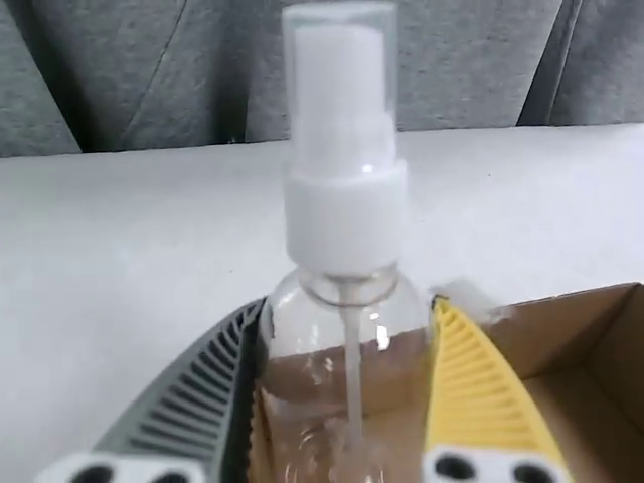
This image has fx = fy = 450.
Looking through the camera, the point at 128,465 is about 0.071 m away.
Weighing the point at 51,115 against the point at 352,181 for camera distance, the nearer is the point at 352,181.
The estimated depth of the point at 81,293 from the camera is 0.210 m.
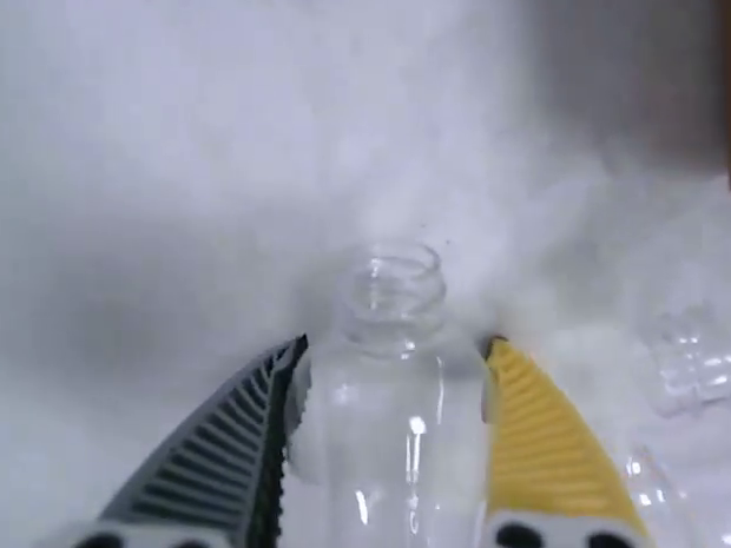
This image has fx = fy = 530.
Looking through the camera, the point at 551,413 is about 0.117 m away.
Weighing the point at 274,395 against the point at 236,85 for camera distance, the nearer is the point at 236,85.
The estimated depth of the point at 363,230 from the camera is 0.112 m.
